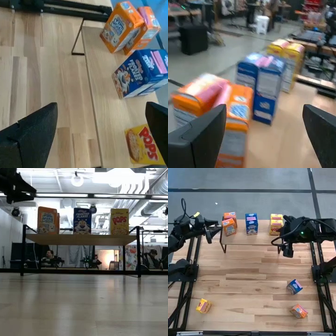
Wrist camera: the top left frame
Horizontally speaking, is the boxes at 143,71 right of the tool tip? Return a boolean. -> True
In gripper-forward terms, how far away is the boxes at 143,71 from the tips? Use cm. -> 20.8
